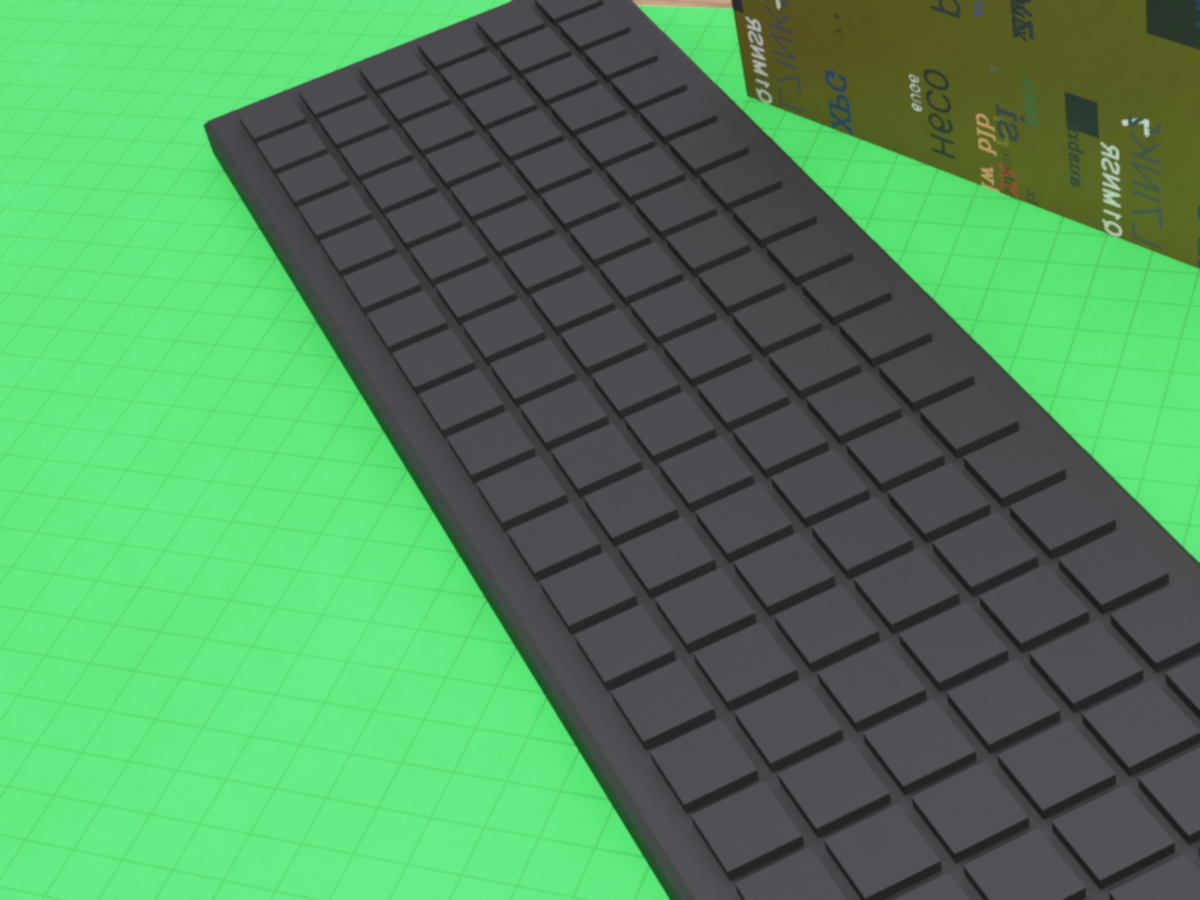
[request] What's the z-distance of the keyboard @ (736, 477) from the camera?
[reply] 51.1 centimeters.
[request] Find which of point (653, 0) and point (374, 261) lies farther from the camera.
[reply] Point (653, 0).
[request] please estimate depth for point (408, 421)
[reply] 55.1 centimeters.
